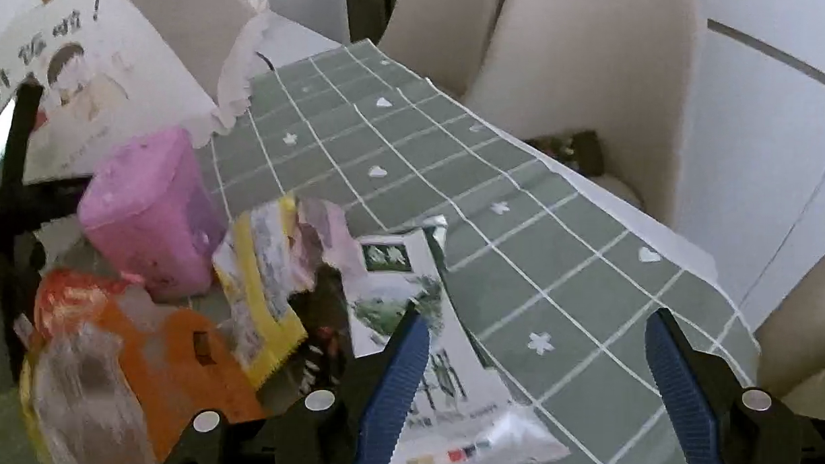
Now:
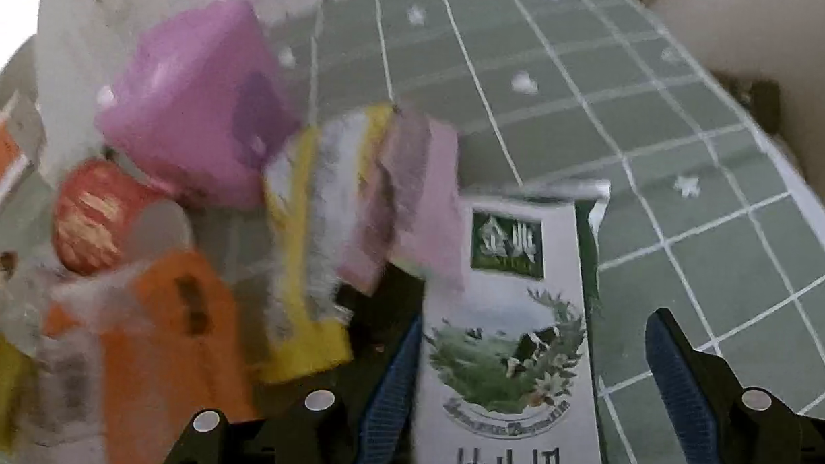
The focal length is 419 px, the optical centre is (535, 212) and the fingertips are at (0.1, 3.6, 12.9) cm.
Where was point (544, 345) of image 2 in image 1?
[421, 302]
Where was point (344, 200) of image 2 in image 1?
[280, 251]
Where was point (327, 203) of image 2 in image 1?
[269, 256]
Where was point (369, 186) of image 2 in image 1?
[295, 238]
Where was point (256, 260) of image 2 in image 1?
[221, 321]
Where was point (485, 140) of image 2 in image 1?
[358, 211]
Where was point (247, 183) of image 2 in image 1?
[202, 268]
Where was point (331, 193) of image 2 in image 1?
[270, 250]
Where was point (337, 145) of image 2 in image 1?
[264, 223]
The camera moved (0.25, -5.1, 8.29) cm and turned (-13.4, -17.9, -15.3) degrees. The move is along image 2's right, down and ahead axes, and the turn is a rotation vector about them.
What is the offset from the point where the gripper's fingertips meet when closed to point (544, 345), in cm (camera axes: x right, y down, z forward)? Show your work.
Match in image 1: (421, 302)
Lens distortion: small
With the camera's turn undone = (421, 302) rotated by (13.4, 17.9, 15.3) degrees = (549, 187)
Parallax in y = 187 - 345 = -158 px
Pixels from centre = 187 - 212 = -25 px
Depth = (focal length * move down - pixels from centre * move ahead) / parallax = (419 * (-5.1) - (-25) * 8.29) / (-158) = (-2136.9 - (-207.25)) / (-158) = -1929.65 / (-158) = 12.2 cm
Right of the camera = (x - centre x) * depth / focal length = (544 - 535) * 12.2 / 419 = 0.3 cm
Down from the camera = (y - centre y) * depth / focal length = (345 - 212) * 12.2 / 419 = 3.9 cm
From the fingertips = (right, down, depth) - fingertips = (0.3, 3.9, 12.2) - (0.1, 3.6, 12.9) = (0.2, 0.3, -0.7) cm
Would closing now pinch that exact spot? yes
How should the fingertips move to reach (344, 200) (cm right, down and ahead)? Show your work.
Match in image 1: (280, 251)
Lens distortion: too large to triangulate
Depth by eye ~ 13.5 cm
Right of the camera ~ -6.7 cm
Down from the camera ~ -0.4 cm
From the fingertips = (right, down, depth) - fingertips = (-6.7, -0.4, 13.5) - (0.1, 3.6, 12.9) = (-6.8, -4.0, 0.6) cm
Would closing now pinch that exact spot? no
